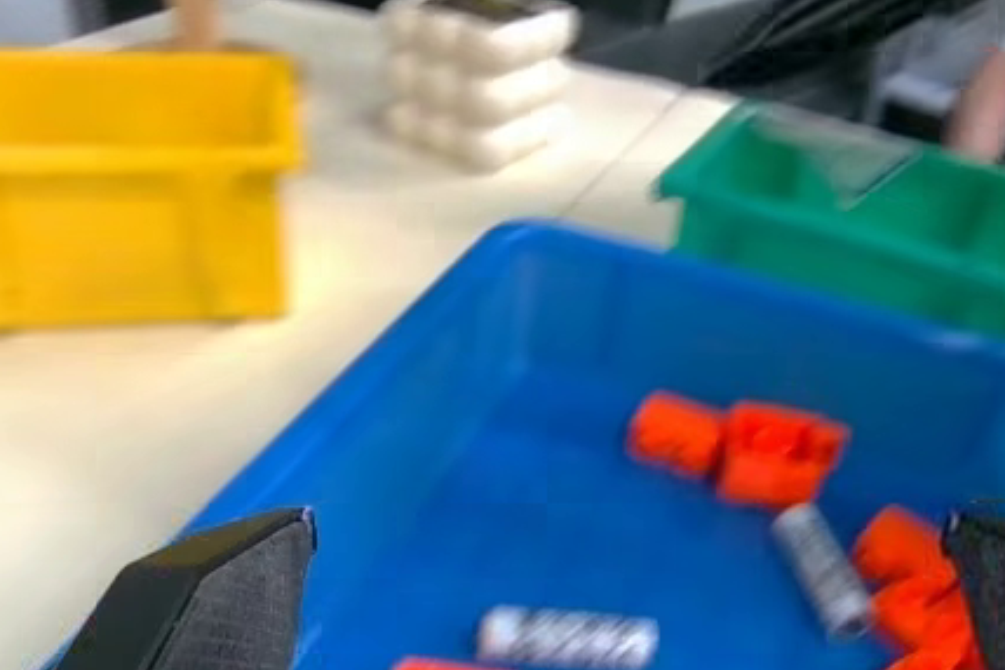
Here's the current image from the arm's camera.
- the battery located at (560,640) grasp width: 1.5 cm.
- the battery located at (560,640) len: 4.8 cm.
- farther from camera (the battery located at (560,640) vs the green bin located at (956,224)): The green bin.
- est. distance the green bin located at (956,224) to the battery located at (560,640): 30.6 cm.
